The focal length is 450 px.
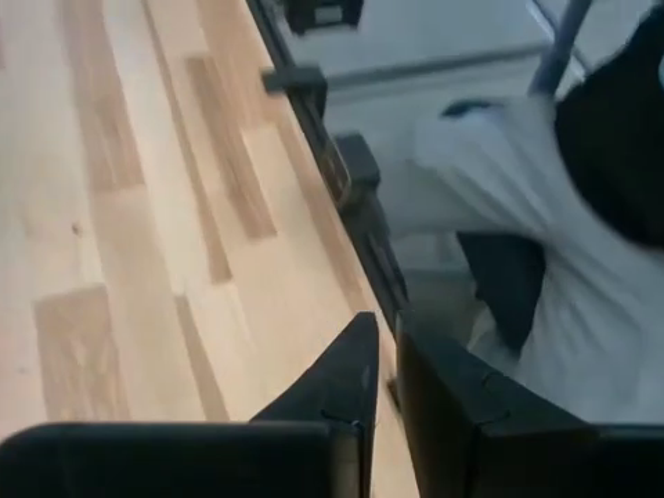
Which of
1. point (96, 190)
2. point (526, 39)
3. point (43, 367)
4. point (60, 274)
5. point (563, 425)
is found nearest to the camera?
point (563, 425)

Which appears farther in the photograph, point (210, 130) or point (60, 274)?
point (210, 130)

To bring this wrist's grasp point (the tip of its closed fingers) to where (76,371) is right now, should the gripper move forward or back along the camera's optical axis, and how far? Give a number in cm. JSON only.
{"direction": "forward", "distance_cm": 19.5}

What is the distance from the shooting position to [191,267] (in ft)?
1.143

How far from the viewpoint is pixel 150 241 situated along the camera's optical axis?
354 millimetres

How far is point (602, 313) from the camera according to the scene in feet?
1.615

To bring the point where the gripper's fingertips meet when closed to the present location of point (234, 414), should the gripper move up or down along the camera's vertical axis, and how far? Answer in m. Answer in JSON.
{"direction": "down", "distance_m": 0.091}

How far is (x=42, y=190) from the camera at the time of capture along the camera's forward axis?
0.362 metres

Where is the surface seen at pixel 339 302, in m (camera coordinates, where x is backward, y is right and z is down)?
(-0.350, 0.006, 0.041)

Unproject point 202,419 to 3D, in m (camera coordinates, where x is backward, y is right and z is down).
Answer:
(-0.299, -0.085, 0.113)

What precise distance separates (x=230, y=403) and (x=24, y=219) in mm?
213

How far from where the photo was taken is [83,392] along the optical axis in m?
0.298

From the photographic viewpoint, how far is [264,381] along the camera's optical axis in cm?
31.6

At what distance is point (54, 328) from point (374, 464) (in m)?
0.238

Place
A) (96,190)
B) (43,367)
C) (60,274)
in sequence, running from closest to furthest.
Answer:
1. (43,367)
2. (60,274)
3. (96,190)

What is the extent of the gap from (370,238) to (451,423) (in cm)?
31.2

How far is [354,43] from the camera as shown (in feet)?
5.427

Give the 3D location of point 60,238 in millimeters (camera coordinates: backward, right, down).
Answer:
(-346, -205, -8)

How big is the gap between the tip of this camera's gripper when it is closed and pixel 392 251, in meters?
0.284

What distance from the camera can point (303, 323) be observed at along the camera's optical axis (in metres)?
0.339

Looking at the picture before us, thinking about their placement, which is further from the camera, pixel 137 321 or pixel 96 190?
pixel 96 190

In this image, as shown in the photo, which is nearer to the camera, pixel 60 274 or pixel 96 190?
pixel 60 274

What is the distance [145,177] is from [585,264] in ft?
1.539

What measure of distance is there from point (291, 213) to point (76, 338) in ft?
0.595

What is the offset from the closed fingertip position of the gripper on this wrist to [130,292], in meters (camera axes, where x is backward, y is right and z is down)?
(-0.224, -0.162, 0.012)

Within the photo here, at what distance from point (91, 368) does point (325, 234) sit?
0.640 feet

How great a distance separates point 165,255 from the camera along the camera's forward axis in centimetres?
35.0
